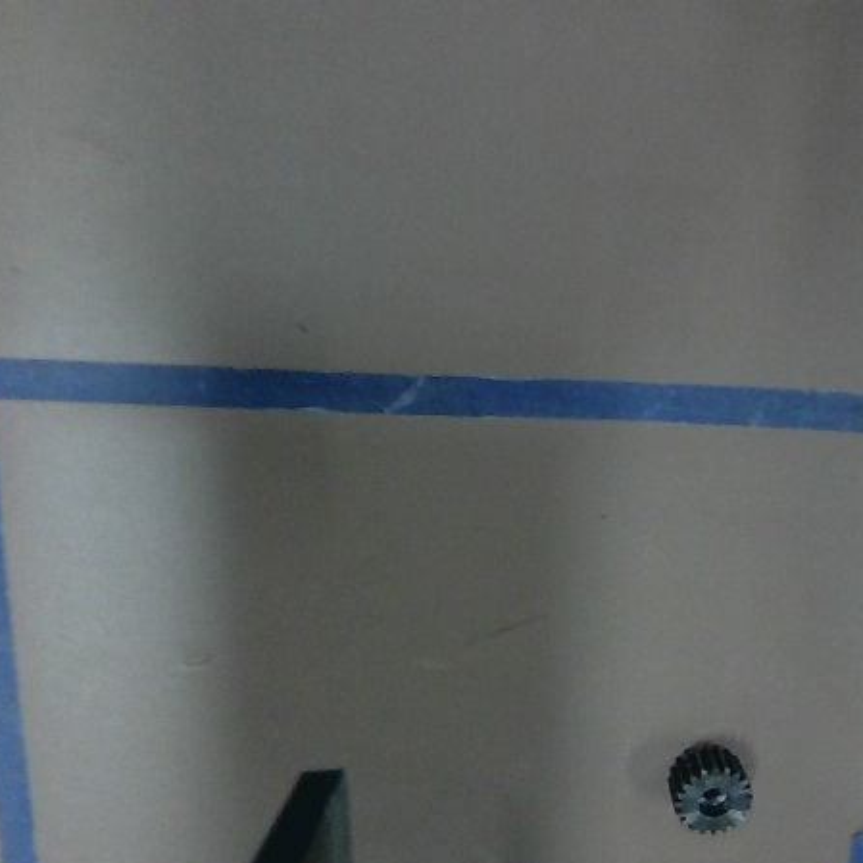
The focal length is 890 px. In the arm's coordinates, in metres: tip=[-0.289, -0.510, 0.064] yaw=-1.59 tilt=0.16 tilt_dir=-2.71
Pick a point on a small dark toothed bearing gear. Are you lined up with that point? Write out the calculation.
Small dark toothed bearing gear: at (708, 783)
Spot straight below the gripper: (574, 611)
Offset right in the picture ≈ 0.035 m
Offset up in the picture ≈ -0.048 m
Picture right, in the arm's axes = (cos(yaw), sin(yaw)) = (cos(-1.59), sin(-1.59)) = (-0.019, -1.000)
Picture up, in the arm's axes = (-sin(yaw), cos(yaw)) = (1.000, -0.019)
Move = offset right × picture right + offset up × picture up = 0.035 × (-0.019, -1.000) + (-0.048) × (1.000, -0.019) = (-0.049, -0.034) m
New position = tip + move = (-0.289, -0.510) + (-0.049, -0.034) = (-0.338, -0.544) m
Distance to move = √((-0.049)² + (-0.034)²) = 0.060 m
Lined up (within 0.02 m)? 0.060 ≥ 0.02, so no
